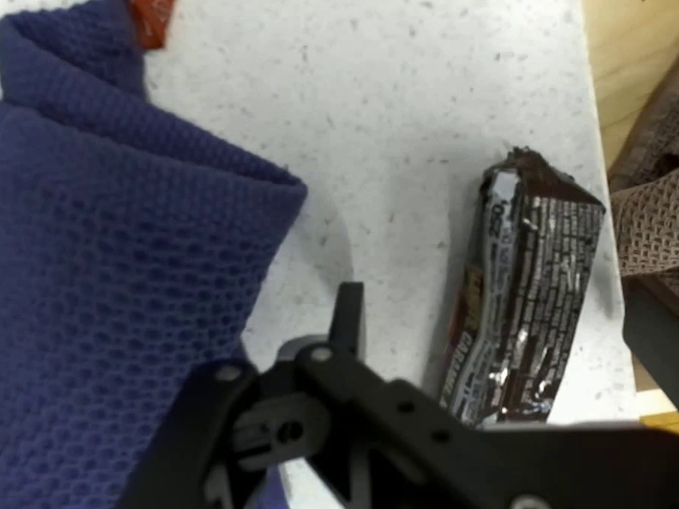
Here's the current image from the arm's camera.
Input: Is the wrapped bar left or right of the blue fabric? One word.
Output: Right
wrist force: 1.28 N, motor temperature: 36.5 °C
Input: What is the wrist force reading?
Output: It reads 1.28 N.
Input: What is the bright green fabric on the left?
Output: The fabric there is blue, not green.
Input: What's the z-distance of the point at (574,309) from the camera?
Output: 0.141 meters
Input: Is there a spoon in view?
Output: No, there isn't.
